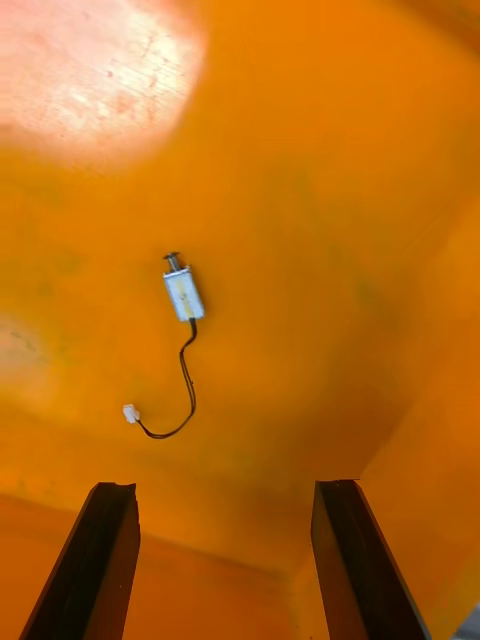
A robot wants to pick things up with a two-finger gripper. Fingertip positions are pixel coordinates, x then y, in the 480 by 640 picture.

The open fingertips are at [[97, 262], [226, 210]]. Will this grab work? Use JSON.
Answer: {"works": false, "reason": "slips"}

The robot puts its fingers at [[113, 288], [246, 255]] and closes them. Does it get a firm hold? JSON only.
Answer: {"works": true}

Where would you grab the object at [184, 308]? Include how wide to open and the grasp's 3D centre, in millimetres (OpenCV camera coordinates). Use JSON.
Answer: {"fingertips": [[149, 308], [226, 285]], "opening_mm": 34, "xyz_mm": [-18, -6, 165]}

